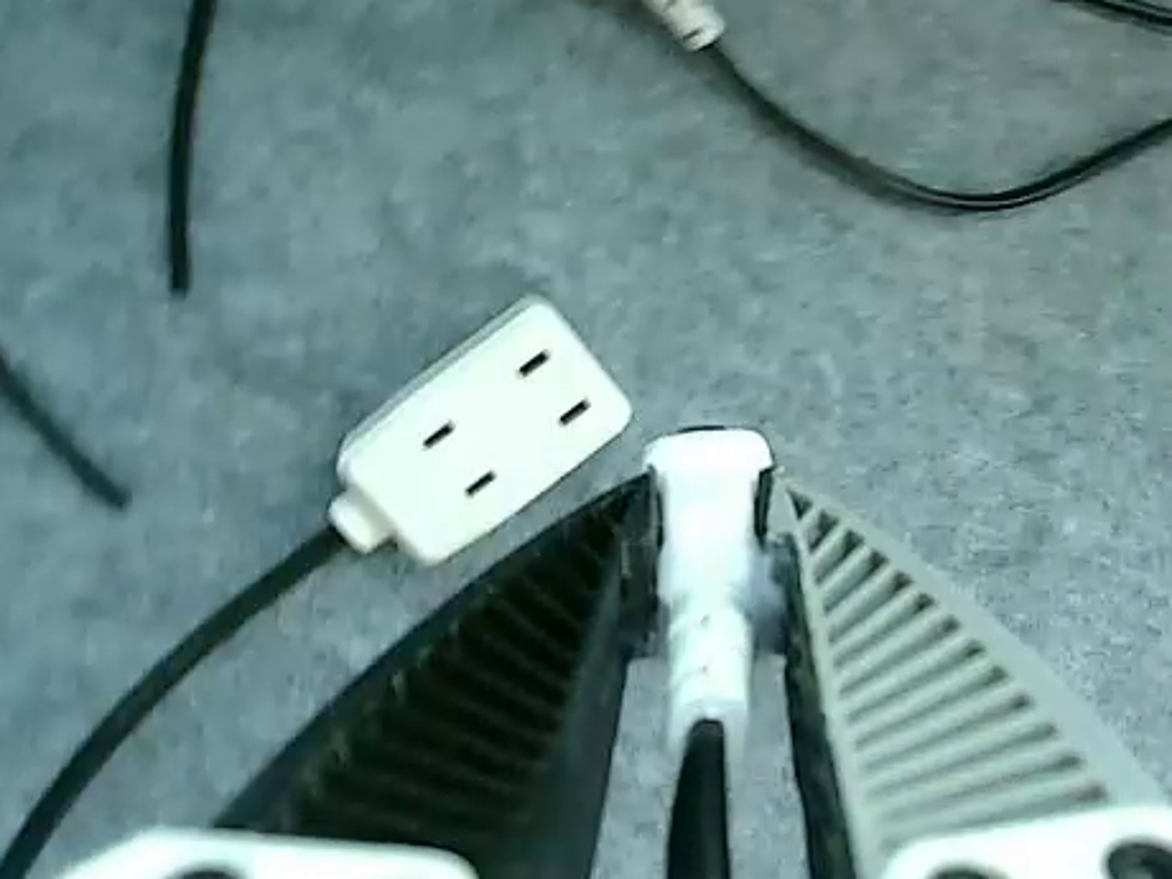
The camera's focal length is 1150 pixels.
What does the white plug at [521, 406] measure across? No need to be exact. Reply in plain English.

The white plug at [521, 406] measures 0.03 m across.

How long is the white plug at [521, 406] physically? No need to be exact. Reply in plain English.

The longest side of the white plug at [521, 406] is approximately 0.06 m.

